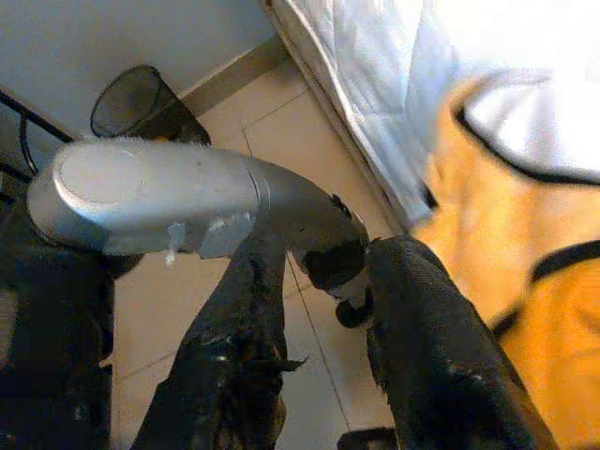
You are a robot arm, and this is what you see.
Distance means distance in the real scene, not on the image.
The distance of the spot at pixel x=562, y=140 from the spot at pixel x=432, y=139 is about 0.105 metres.
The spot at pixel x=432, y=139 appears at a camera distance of 0.246 metres.
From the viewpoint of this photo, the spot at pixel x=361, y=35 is 0.301 metres away.
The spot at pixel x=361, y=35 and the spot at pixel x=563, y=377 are 0.272 metres apart.
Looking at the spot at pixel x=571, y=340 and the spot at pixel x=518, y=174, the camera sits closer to the spot at pixel x=571, y=340.
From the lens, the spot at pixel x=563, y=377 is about 0.119 metres away.
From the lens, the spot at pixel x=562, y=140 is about 0.145 metres away.
